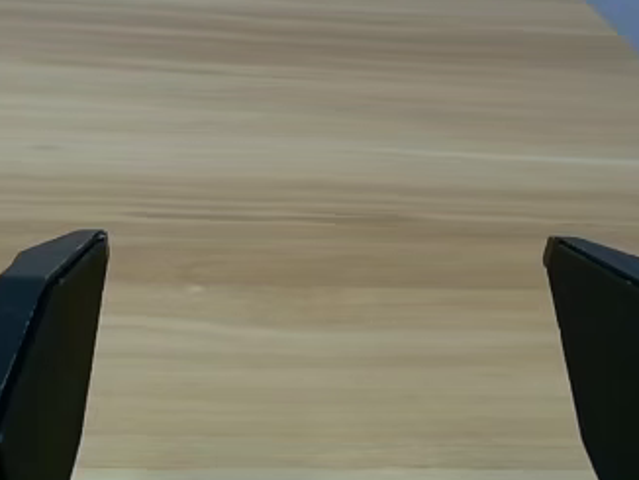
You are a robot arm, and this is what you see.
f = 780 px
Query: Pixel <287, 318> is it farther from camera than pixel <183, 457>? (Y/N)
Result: Y
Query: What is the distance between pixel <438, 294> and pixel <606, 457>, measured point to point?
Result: Just about 0.152 m.
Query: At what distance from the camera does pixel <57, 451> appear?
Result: Close to 0.099 m.
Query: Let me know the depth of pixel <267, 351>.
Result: It's about 0.233 m away.
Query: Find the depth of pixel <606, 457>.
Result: It's about 0.110 m away.
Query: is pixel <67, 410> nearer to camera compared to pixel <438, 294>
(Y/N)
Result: Y
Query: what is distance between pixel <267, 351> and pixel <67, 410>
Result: Around 0.131 m.
